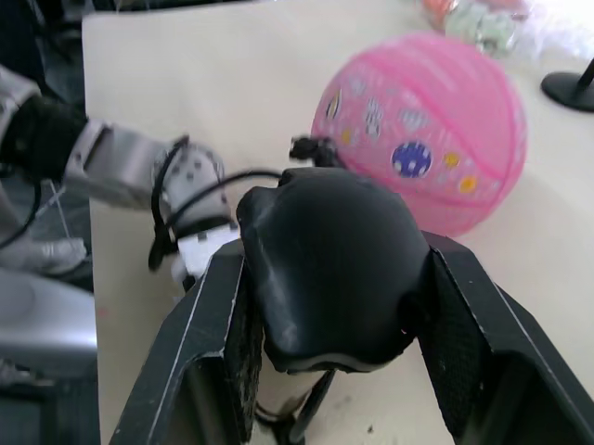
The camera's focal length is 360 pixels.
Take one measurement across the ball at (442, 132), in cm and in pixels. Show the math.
True size ≈ 15.9 cm
Edges: (353, 58), (511, 189)
Size in the image = √((511 − 353)² + (189 − 58)²) = 205 px
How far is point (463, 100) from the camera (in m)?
0.247
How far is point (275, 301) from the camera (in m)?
0.069
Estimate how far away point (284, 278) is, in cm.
7.0
